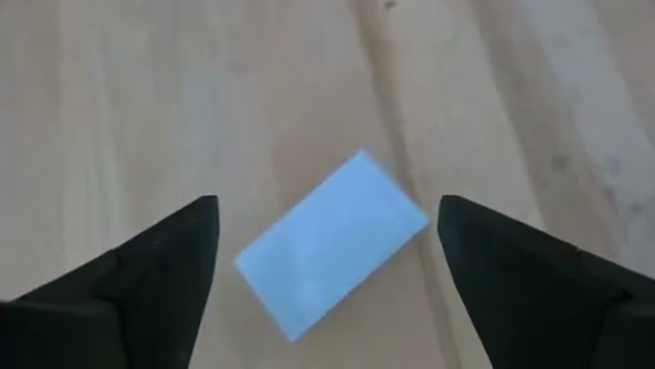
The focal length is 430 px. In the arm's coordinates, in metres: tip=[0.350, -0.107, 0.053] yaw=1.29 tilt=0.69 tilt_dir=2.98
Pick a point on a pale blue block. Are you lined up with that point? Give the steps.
Pale blue block: at (332, 242)
Going straight down, the gripper lands at: (329, 228)
Gap right in the picture: about 0.001 m
Gap up in the picture: about -0.004 m
Picture right, in the arm's axes = (cos(yaw), sin(yaw)) = (cos(1.29), sin(1.29)) = (0.277, 0.961)
Picture up, in the arm's axes = (-sin(yaw), cos(yaw)) = (-0.961, 0.277)
Move = gap right * picture right + gap up * picture up = 0.001 * (0.277, 0.961) + (-0.004) * (-0.961, 0.277) = (0.004, 0.000) m
Goal = tip + move = (0.350, -0.107) + (0.004, 0.000) = (0.354, -0.107) m
Distance to move = sqrt(0.004^2 + 0.000^2) = 0.004 m
Lined up (within 0.02 m)? 0.004 < 0.02, so yes
